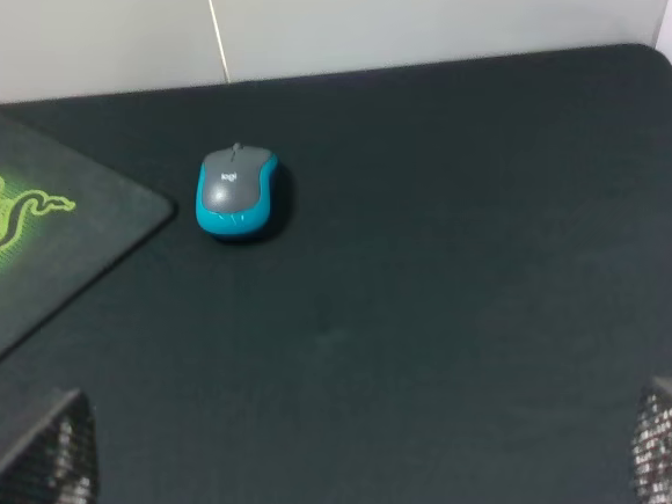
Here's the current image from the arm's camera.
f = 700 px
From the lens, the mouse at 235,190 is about 49.8 centimetres away.
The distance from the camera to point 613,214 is 49.8 centimetres.
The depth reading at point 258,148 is 54.2 centimetres.
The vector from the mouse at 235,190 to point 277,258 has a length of 5.7 centimetres.
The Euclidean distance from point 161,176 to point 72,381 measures 19.3 centimetres.
